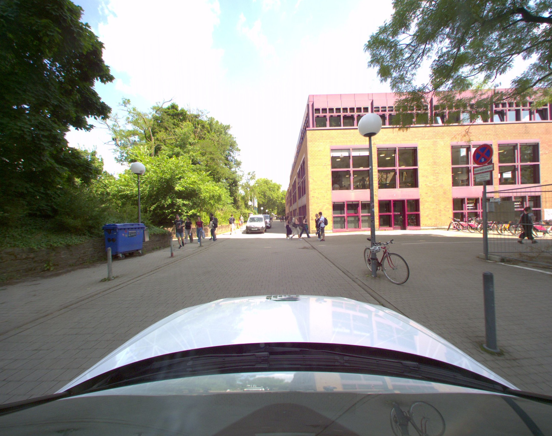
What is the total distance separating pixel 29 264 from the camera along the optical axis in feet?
18.8

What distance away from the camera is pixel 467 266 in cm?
546

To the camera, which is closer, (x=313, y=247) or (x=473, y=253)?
(x=473, y=253)

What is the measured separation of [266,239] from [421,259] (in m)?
9.67

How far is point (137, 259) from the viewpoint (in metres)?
7.52

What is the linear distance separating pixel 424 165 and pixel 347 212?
7998 mm

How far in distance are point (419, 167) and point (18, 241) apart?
23828mm

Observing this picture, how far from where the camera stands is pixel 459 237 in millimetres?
12127

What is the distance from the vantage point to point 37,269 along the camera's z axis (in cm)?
587

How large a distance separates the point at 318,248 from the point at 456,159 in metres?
24.2

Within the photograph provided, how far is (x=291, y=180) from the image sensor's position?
1685 inches

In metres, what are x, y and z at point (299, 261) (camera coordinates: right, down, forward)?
(0.68, 1.54, 7.21)

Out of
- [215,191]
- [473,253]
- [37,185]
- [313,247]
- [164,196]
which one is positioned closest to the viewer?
[37,185]

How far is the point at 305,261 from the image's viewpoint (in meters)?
7.16

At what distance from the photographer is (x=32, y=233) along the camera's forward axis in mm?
6256

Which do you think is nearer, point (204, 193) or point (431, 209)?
point (204, 193)

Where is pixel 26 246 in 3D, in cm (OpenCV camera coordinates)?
(-699, 81, 570)

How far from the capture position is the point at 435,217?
18.3m

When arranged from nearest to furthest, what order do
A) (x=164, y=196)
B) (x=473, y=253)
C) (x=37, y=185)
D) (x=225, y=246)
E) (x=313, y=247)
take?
(x=37, y=185) < (x=473, y=253) < (x=313, y=247) < (x=225, y=246) < (x=164, y=196)

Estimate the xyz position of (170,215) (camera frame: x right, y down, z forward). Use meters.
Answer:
(-8.86, -0.06, 16.67)

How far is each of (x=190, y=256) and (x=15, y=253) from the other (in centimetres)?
443

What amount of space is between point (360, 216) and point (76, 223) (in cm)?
1799

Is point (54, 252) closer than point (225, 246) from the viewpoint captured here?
Yes
